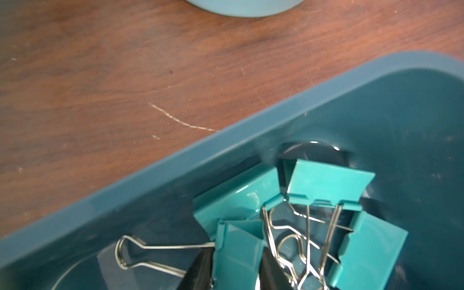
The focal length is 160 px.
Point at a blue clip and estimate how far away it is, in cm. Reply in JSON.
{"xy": [234, 200], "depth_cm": 9.1}
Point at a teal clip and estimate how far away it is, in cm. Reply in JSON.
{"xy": [369, 250], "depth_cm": 10.5}
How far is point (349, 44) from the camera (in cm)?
12.3
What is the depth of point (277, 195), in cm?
10.0
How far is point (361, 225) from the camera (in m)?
0.107
